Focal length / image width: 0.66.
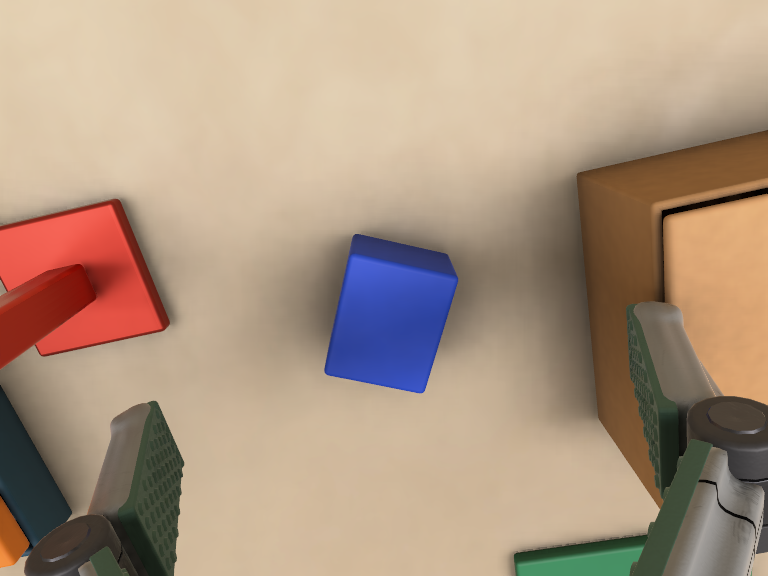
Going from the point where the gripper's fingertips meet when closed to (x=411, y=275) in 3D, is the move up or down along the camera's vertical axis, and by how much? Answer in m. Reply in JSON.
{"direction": "up", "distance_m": 0.034}

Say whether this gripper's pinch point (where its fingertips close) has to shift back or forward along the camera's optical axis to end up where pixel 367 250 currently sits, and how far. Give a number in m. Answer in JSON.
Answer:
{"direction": "forward", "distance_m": 0.031}

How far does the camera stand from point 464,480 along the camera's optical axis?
25.1 cm

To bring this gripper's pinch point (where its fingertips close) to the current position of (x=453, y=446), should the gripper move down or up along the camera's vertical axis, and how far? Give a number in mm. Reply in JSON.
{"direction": "down", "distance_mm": 45}

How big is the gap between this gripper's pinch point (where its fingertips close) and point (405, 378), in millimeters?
41

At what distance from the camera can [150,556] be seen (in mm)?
115

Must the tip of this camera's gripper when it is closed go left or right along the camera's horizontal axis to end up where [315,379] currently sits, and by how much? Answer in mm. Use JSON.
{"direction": "left", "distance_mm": 33}

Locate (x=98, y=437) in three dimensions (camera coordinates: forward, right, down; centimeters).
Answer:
(24.0, -13.3, 7.0)

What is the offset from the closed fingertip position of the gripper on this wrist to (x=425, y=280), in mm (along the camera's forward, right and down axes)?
(27, 12, -33)

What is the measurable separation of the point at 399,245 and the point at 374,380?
5.3 centimetres

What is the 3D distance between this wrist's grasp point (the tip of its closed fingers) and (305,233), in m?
0.080

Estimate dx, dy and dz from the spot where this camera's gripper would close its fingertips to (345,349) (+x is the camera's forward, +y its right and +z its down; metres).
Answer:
(0.036, -0.017, -0.007)

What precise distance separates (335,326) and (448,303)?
0.138 feet

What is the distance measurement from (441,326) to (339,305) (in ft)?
0.125

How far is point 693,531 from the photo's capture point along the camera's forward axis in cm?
7.7

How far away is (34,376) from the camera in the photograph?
228 mm

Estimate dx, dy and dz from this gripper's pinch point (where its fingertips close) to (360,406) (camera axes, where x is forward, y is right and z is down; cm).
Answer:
(8.0, -1.3, 2.4)

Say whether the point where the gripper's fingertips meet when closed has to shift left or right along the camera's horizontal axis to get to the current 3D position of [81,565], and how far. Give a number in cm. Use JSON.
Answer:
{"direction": "left", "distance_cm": 6.1}

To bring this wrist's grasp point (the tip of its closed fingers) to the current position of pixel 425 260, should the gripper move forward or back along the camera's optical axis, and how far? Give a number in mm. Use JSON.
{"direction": "forward", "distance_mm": 36}

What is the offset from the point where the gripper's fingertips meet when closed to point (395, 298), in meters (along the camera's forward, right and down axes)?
(0.029, 0.001, -0.026)
